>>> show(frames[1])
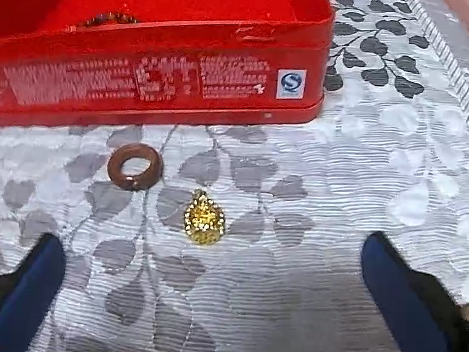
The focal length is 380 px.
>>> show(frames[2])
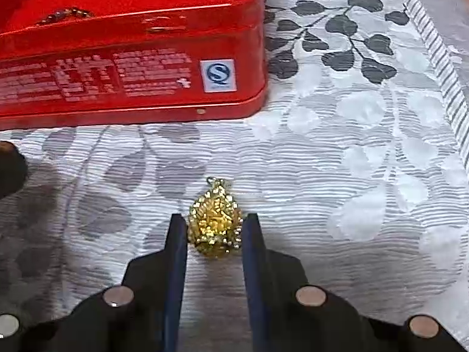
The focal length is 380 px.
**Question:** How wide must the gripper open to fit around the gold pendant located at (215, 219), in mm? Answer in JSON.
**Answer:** {"result_mm": 19}

